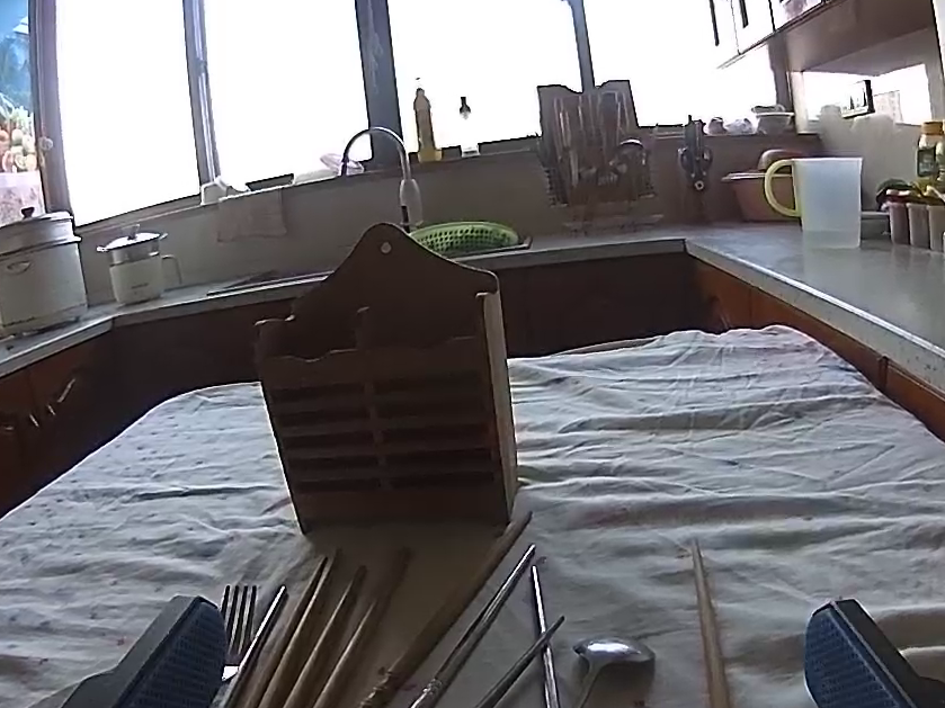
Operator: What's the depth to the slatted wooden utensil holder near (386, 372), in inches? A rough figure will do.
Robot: Somewhere near 16 in.
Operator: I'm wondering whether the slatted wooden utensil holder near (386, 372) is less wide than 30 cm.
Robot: Yes
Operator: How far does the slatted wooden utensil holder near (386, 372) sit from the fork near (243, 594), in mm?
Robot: Close to 155 mm.
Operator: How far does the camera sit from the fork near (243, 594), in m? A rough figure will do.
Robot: Around 0.36 m.
